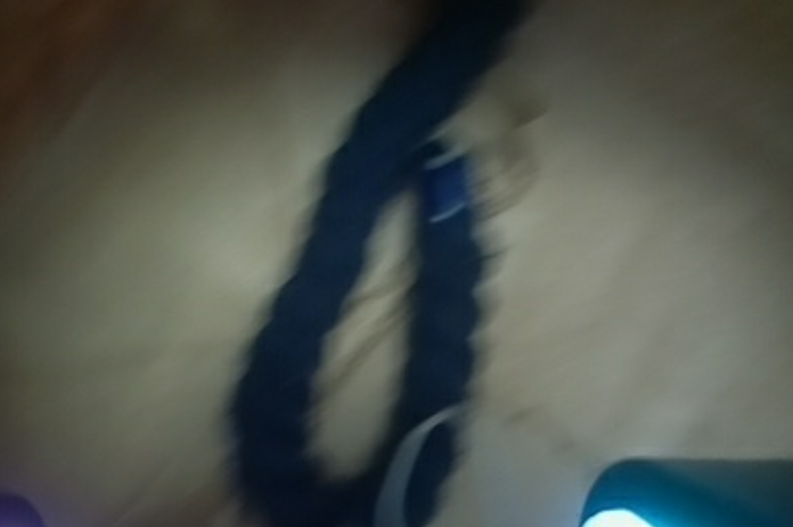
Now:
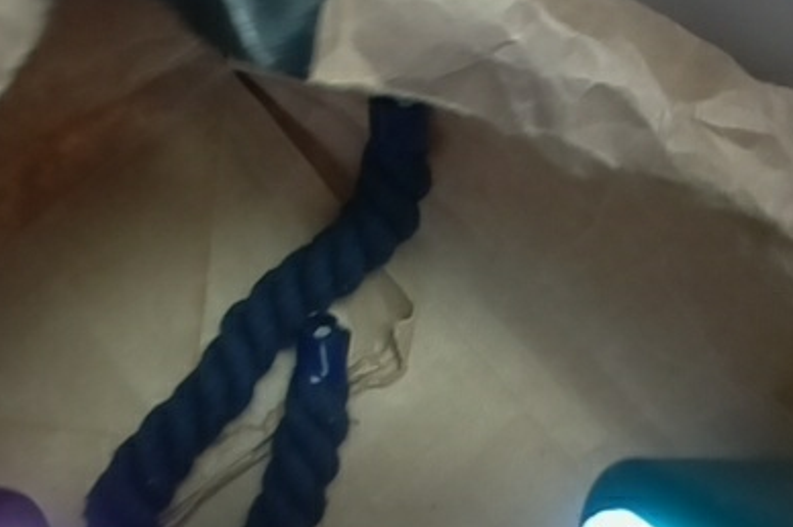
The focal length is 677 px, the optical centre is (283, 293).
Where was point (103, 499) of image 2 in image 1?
[247, 410]
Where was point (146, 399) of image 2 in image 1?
[250, 292]
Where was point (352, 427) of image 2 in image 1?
[487, 261]
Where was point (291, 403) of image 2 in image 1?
[424, 249]
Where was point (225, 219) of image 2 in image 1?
[284, 64]
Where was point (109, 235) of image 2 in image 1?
[154, 119]
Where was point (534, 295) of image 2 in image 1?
[662, 63]
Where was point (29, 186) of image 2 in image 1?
[46, 85]
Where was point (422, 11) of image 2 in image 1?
out of view
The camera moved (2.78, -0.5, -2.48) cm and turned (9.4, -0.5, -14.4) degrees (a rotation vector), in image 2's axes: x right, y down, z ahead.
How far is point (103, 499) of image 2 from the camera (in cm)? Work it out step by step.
Same point in image 1: (247, 410)
Lens distortion: small
Without the rotation = (247, 410) rotated by (-9.4, 0.5, 14.4) degrees = (208, 515)
Parallax in x = 208 - 103 = 105 px
Pixels from centre = 208 - 283 = -75 px
Depth = (focal length * move right - pixels from centre * move ahead) / parallax = (677 * 2.78 - (-75) * (-2.48)) / 105 = (1882.06 - 186) / 105 = 1696.06 / 105 = 16.2 cm
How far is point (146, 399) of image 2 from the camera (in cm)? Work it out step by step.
Same point in image 1: (250, 292)
Lens distortion: small
Without the rotation = (250, 292) rotated by (-9.4, 0.5, 14.4) degrees = (243, 395)
Parallax in x = 243 - 146 = 97 px
Pixels from centre = 243 - 283 = -40 px
Depth = (focal length * move right - pixels from centre * move ahead) / parallax = (677 * 2.78 - (-40) * (-2.48)) / 97 = (1882.06 - 99.2) / 97 = 1782.86 / 97 = 18.4 cm
